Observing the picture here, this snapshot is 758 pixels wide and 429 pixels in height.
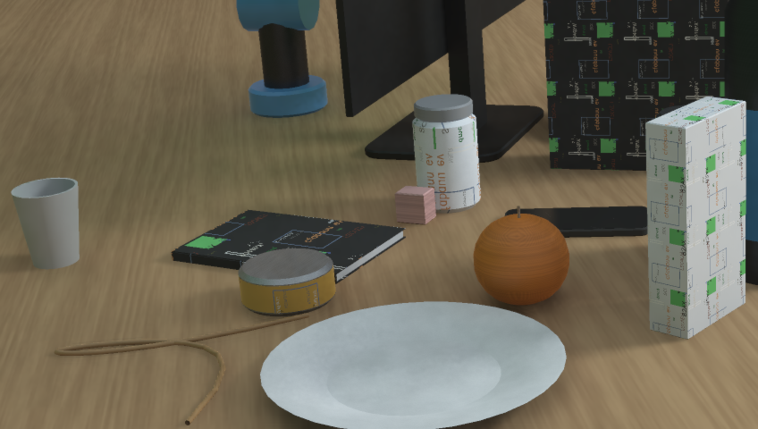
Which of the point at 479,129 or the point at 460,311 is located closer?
the point at 460,311

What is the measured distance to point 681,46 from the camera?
1.510 meters

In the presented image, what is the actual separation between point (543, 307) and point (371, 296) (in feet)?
0.515

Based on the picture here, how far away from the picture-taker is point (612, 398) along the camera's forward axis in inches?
41.63

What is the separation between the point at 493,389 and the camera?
3.533 ft

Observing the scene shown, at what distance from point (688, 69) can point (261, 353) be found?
0.600m

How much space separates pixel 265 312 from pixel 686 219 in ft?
1.230

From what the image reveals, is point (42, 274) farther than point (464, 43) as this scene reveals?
No

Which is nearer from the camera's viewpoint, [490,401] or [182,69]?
[490,401]

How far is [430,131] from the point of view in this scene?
4.775ft

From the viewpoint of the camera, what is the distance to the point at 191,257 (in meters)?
1.401

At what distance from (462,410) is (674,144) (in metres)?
0.263

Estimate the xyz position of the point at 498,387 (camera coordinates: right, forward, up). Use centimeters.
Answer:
(8.9, 107.7, -13.0)

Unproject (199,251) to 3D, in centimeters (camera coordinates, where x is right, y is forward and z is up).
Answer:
(-17.5, 140.5, -3.6)

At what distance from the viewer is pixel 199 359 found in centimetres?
118.3

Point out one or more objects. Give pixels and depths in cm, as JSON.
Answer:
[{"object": "phone", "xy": [593, 220], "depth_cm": 140.5}]

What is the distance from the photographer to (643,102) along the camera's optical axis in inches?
60.76

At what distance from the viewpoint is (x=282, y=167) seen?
169.1 cm
